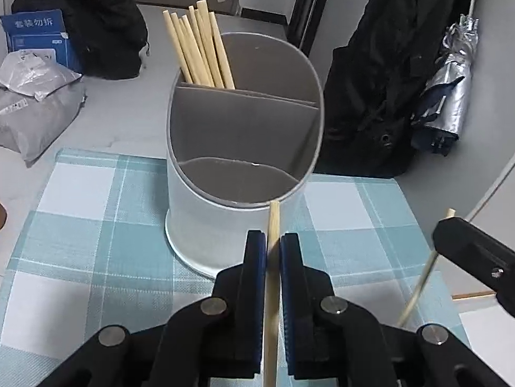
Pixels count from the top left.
If a hook dragged the blue box at pixel [37, 30] horizontally until it lined up with the picture's centre, would it move right or left? right
If the goal is to get the blue box at pixel [37, 30] nearer the photo's vertical midline, should I tap its left or right side? left
